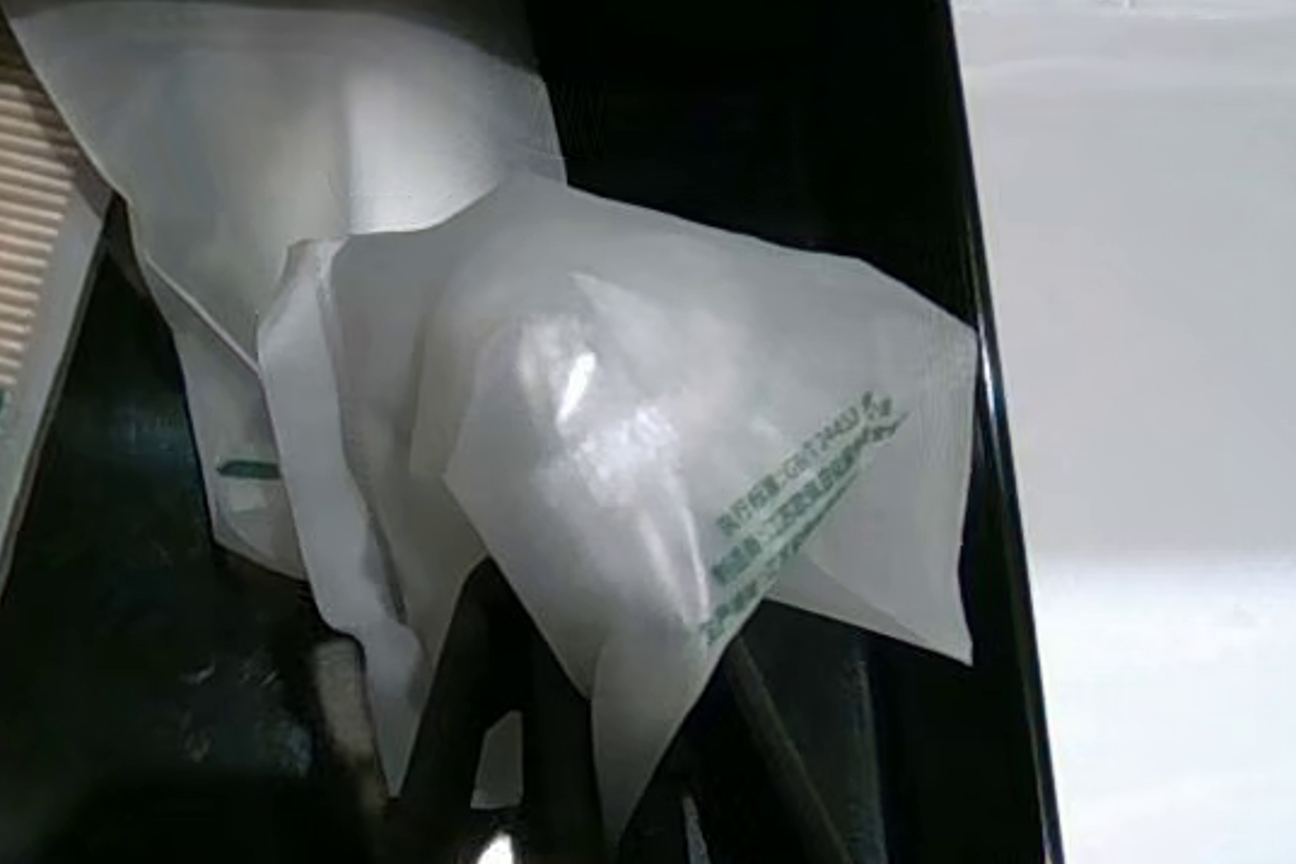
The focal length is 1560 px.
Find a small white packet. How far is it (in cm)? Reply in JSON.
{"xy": [295, 95], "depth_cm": 18.0}
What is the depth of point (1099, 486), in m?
0.369
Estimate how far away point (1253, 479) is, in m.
0.374
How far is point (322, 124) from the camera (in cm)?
17.9
